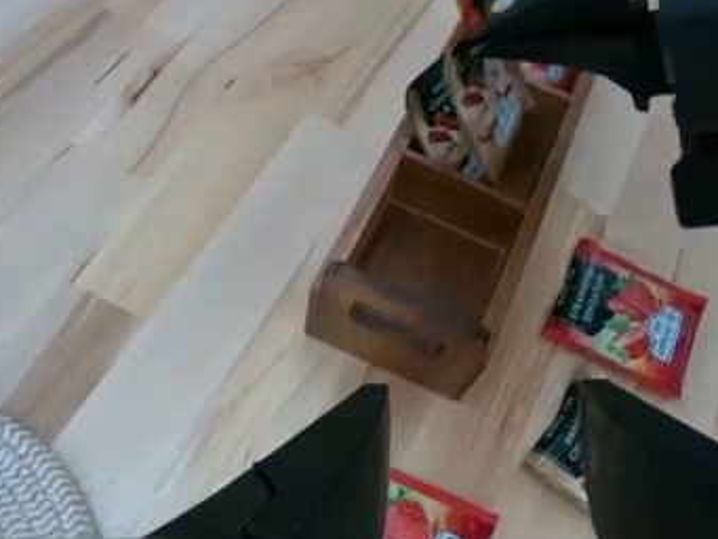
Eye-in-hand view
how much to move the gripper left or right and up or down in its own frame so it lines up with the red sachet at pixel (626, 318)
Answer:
right by 3.6 in and down by 2.9 in
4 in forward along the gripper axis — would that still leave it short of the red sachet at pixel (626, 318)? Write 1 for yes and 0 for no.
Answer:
1
